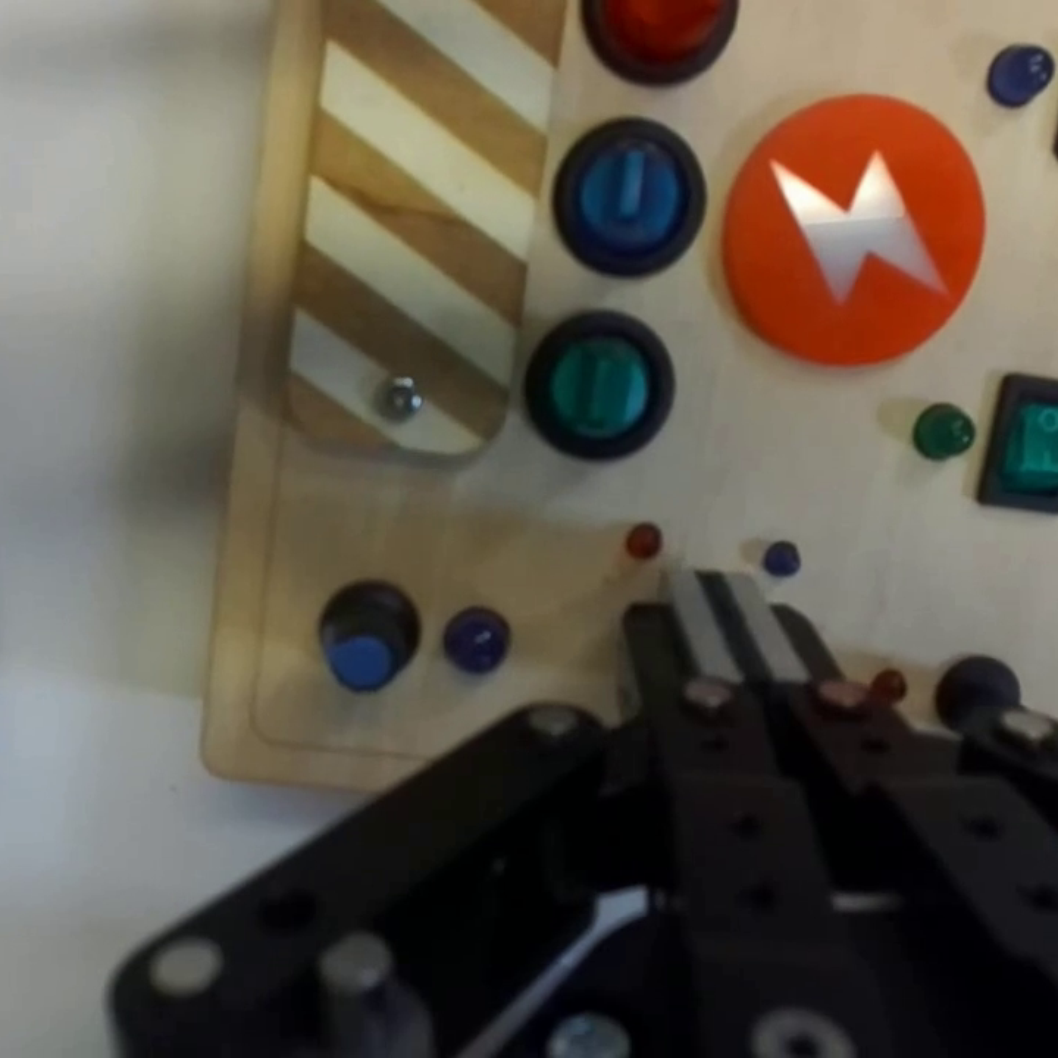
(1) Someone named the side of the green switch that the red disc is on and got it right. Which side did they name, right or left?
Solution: left
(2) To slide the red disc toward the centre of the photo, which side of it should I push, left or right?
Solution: right
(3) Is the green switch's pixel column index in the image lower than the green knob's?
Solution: no
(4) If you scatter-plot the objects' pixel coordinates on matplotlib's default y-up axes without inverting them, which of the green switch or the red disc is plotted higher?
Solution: the green switch
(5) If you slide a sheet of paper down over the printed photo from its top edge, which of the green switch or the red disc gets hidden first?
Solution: the red disc
